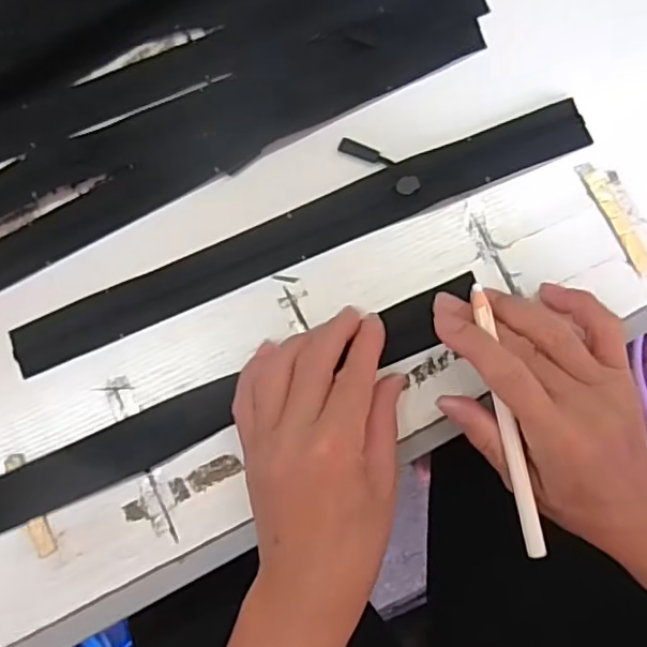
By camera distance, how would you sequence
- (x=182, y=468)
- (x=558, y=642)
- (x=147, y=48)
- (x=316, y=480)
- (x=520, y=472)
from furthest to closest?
1. (x=558, y=642)
2. (x=147, y=48)
3. (x=182, y=468)
4. (x=520, y=472)
5. (x=316, y=480)

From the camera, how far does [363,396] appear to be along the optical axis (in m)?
0.32

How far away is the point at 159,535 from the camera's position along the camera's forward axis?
352 millimetres

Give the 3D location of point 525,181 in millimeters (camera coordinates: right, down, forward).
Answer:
(116, -81, 364)

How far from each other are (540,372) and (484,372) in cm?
2.8

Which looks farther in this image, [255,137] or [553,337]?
[255,137]

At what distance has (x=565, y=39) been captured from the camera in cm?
37.6

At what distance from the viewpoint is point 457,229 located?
1.197 ft

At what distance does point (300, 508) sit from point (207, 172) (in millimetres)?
204

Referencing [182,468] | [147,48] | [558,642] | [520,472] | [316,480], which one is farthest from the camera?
[558,642]

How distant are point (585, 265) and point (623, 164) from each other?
0.06 meters

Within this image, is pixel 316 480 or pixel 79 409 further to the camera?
pixel 79 409

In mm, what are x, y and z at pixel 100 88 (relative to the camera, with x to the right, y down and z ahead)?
(-140, -147, 401)

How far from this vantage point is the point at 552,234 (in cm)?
35.9

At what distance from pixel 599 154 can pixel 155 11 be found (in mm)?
282

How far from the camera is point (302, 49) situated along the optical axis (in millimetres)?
386

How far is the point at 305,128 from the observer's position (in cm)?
37.9

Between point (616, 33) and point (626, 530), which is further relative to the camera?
point (616, 33)

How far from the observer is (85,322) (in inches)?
14.82

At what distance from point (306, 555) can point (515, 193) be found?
8.95 inches

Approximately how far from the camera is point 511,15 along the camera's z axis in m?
0.38

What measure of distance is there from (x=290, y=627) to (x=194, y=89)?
0.31 m

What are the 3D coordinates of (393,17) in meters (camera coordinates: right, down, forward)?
(0.042, -0.185, 0.384)
